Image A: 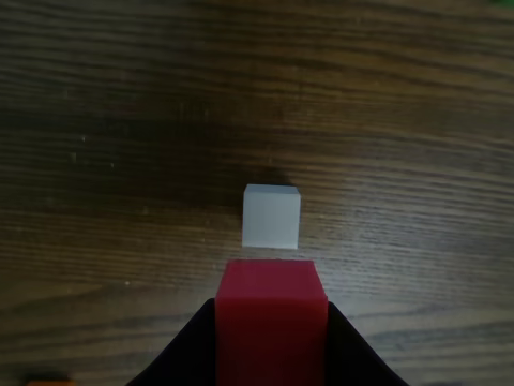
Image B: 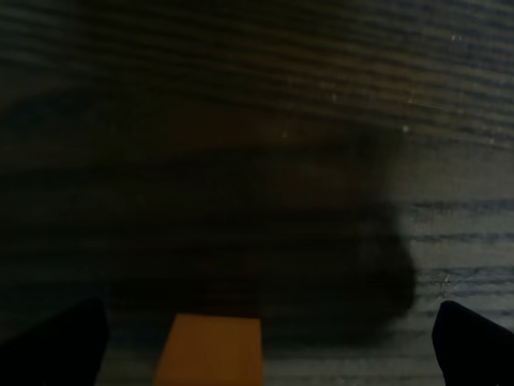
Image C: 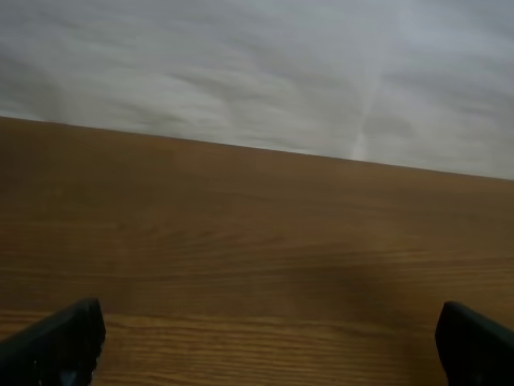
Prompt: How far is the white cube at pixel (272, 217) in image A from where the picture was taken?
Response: 0.17m

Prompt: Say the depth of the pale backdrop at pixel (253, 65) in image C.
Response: 0.58m

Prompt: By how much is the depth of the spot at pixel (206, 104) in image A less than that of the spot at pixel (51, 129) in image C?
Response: 0.40m

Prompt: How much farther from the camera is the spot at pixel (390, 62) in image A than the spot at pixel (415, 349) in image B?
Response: 0.06m

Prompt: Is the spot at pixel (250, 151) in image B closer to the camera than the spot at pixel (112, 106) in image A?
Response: yes

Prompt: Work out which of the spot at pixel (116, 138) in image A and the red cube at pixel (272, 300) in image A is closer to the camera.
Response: the red cube at pixel (272, 300) in image A

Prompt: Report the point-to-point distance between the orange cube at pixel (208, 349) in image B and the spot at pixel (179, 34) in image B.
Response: 0.08m

